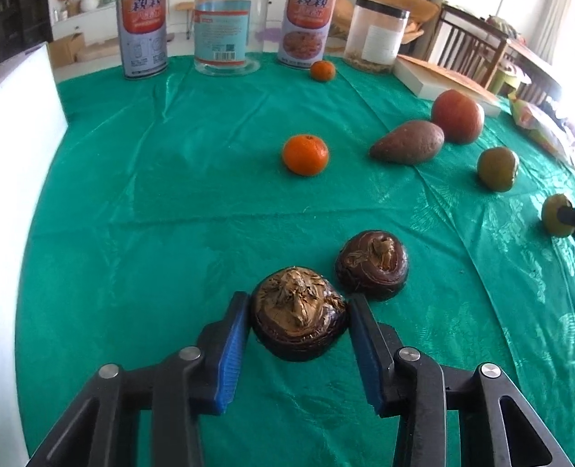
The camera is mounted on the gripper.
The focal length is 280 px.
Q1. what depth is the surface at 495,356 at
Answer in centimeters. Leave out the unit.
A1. 13.4

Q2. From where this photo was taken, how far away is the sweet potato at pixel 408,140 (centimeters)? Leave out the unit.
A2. 20.8

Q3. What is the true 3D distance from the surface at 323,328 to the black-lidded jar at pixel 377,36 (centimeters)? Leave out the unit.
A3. 40.1

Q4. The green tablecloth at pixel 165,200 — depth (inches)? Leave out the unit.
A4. 6.9

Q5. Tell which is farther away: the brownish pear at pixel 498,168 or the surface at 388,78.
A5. surface at 388,78

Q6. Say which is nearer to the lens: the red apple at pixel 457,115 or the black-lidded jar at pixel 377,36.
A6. red apple

